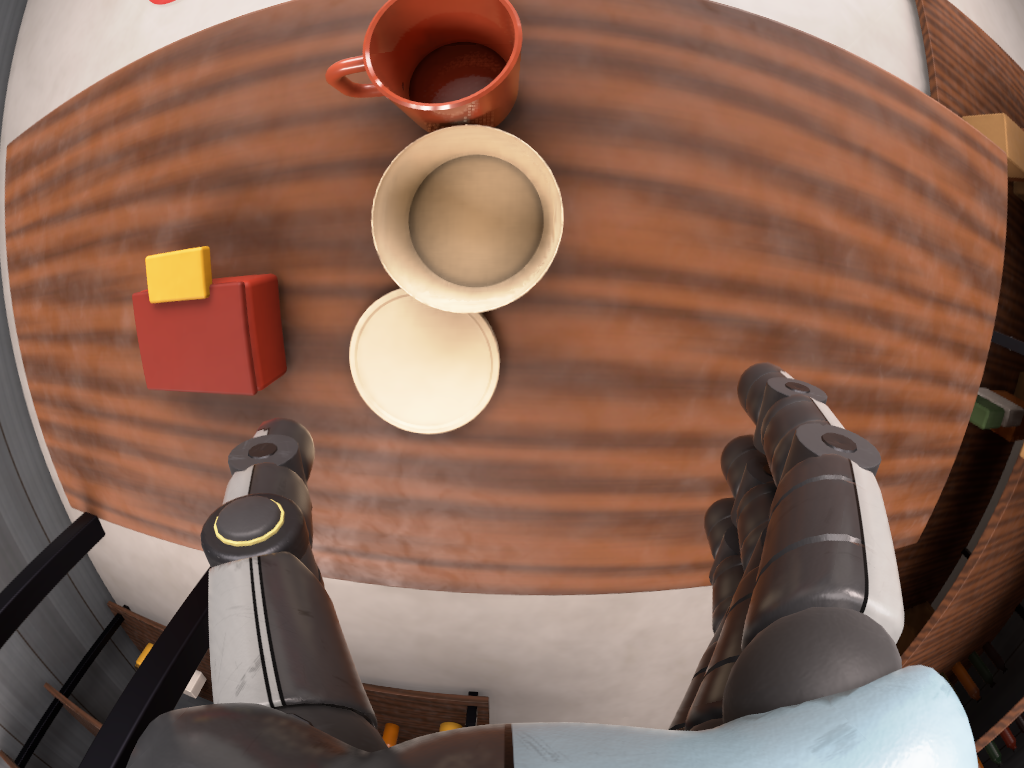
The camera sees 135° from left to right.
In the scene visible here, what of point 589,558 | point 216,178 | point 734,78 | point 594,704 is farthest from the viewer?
point 594,704

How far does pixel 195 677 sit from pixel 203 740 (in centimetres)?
316.0

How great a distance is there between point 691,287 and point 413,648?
1.91m

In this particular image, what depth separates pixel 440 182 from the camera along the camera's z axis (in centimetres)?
29.7

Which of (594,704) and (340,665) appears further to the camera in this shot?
(594,704)

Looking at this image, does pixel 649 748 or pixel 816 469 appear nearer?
pixel 649 748

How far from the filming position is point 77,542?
0.38 m

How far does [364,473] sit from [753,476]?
34.5 centimetres

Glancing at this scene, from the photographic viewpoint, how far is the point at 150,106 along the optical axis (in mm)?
257

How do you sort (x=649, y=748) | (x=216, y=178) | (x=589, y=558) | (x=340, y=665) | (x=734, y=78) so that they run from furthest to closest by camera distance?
(x=589, y=558), (x=216, y=178), (x=734, y=78), (x=340, y=665), (x=649, y=748)

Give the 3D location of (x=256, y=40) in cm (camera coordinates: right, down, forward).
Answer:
(-22.3, -29.9, 24.6)

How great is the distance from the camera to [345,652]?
70 mm

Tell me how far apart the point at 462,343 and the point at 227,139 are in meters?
0.28

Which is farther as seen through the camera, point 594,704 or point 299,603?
point 594,704

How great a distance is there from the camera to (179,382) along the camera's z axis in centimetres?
29.5

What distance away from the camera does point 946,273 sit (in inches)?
11.86

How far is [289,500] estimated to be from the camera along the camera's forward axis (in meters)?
0.10

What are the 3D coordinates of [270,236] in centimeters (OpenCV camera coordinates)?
(-20.3, -12.4, 31.0)

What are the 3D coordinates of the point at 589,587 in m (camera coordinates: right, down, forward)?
(0.085, 0.223, 0.435)

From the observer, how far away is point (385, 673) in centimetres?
173.9

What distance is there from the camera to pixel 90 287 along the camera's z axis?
0.32 metres

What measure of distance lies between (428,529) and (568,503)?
0.460 feet

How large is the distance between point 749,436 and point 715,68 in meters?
0.30
